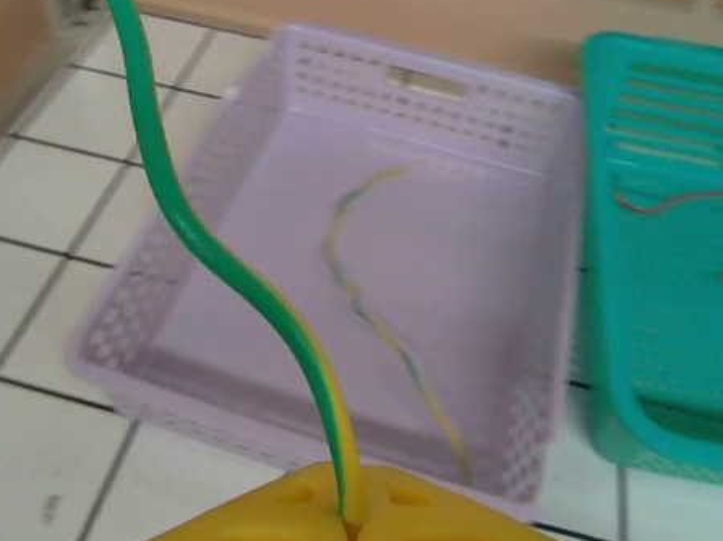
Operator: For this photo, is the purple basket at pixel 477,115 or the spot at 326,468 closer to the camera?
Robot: spot at 326,468
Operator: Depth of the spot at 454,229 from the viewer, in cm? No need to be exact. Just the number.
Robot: 50
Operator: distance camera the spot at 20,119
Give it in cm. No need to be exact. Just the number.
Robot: 53
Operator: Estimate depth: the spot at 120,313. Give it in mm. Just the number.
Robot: 366
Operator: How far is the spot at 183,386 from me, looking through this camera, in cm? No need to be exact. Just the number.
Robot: 40
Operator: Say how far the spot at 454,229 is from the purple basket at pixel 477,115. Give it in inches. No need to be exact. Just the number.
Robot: 4
